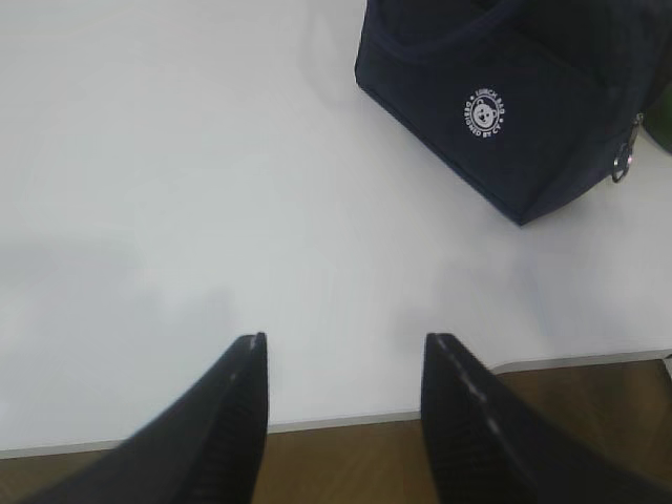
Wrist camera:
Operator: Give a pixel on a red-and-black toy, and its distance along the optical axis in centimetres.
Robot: not in view
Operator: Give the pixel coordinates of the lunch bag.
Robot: column 525, row 96
